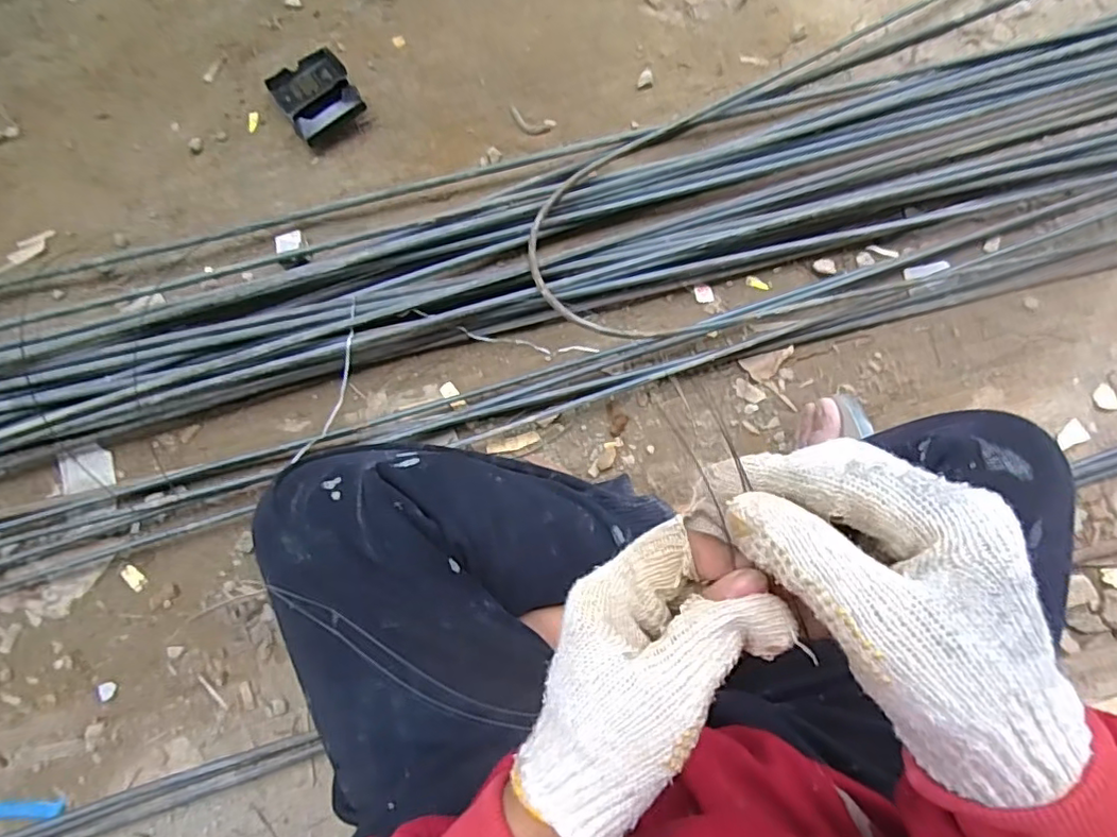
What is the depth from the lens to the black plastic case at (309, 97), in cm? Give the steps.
Edge pixels: (275, 73), (320, 145)
True size across the view: about 10.7 cm
Size in pixels = sqrt((320 - 275)^2 + (145 - 73)^2) = 85 px
Focal length: about 620 px
Depth = focal length * true size / size in pixels = 620 * 10.7 / 85 = 78.0 cm
